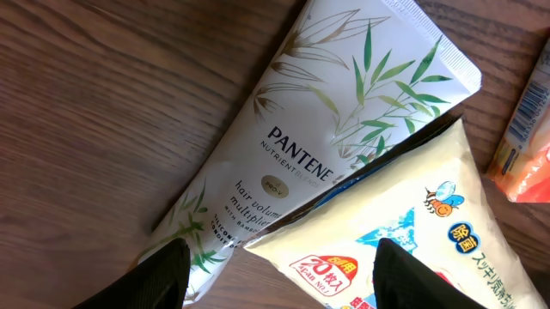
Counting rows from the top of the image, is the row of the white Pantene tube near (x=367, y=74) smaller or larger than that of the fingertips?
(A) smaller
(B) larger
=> A
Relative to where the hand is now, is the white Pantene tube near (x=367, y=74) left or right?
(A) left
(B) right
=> B
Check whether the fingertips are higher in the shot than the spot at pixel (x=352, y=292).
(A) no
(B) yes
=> B
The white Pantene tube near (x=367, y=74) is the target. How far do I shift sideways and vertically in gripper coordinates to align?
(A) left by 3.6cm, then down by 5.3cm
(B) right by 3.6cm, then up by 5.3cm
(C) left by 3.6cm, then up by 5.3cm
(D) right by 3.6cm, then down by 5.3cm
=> B
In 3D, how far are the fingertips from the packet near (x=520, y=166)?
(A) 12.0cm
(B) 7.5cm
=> A
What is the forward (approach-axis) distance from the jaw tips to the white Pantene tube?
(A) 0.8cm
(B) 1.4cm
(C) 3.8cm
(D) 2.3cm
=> C
